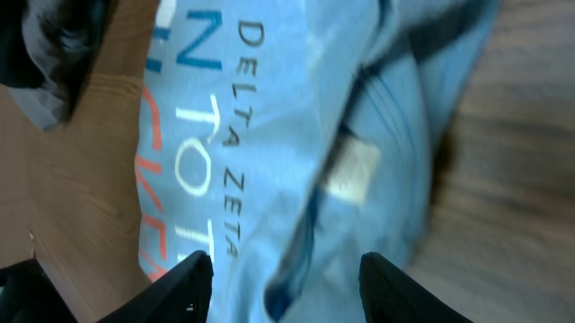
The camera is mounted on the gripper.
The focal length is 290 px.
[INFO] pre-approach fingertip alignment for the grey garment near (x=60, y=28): left 0.24 meters, then up 0.07 meters
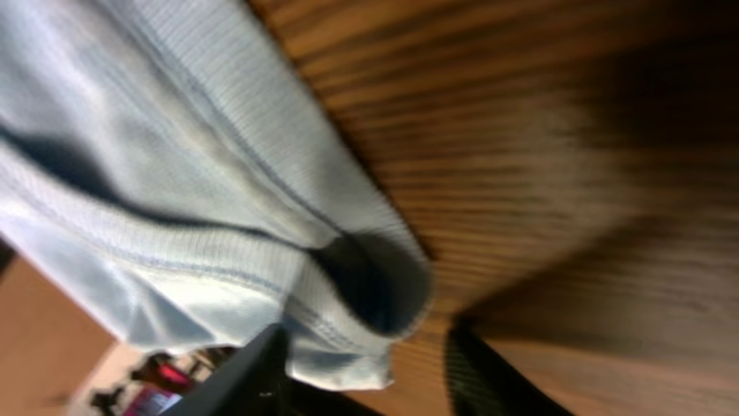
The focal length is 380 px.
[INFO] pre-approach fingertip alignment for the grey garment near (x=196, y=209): left 0.03 meters, then up 0.04 meters
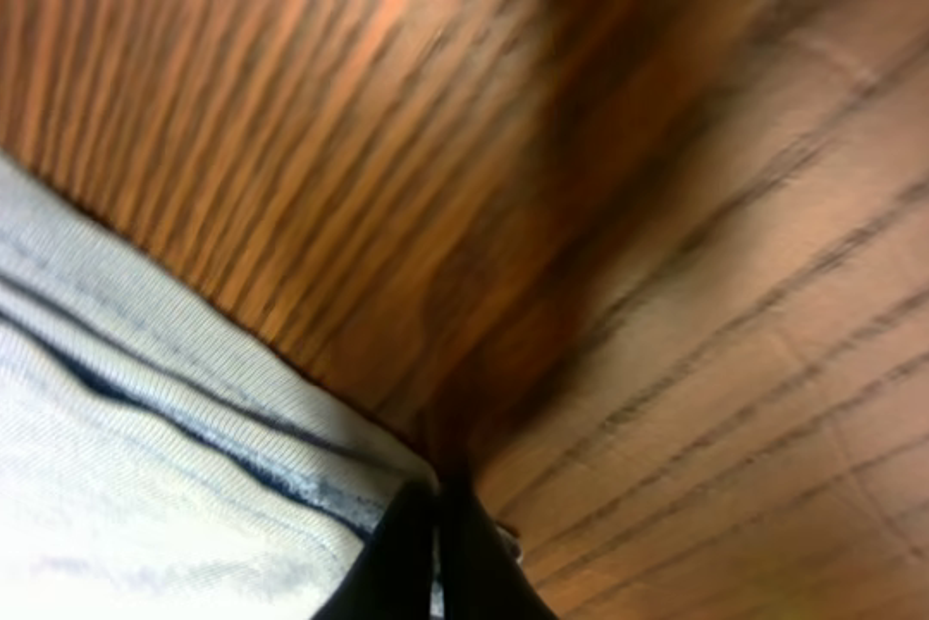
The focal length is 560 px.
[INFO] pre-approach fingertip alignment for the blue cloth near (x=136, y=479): left 0.05 meters, then up 0.00 meters
